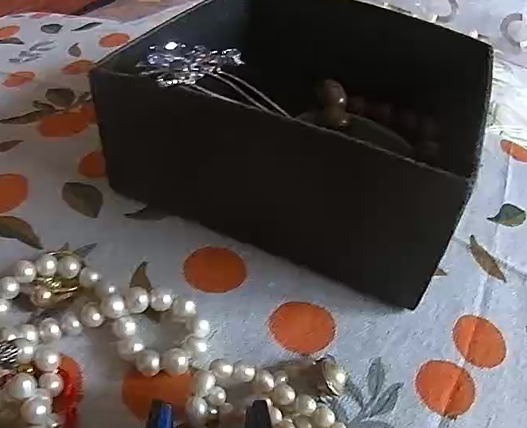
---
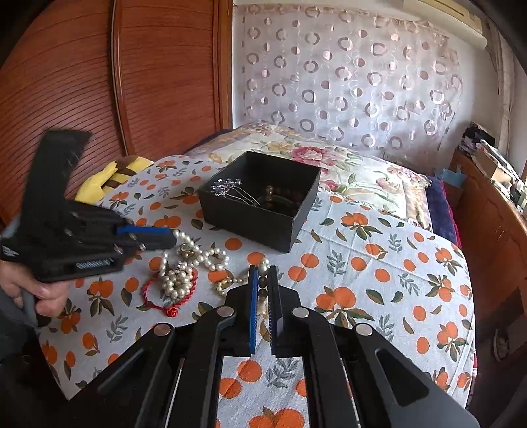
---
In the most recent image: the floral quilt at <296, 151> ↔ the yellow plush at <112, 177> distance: 95.9 centimeters
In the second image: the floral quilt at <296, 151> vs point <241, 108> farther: point <241, 108>
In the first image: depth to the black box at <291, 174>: 14.4 centimeters
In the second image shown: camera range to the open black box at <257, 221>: 22.3 centimeters
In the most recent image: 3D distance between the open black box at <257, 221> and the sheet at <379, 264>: 16.2 centimeters
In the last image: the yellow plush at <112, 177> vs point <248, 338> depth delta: 45.1 centimeters
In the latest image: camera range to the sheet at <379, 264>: 22.3 centimeters
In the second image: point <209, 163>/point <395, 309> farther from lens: point <209, 163>
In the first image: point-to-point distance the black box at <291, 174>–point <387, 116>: 10.4 centimeters
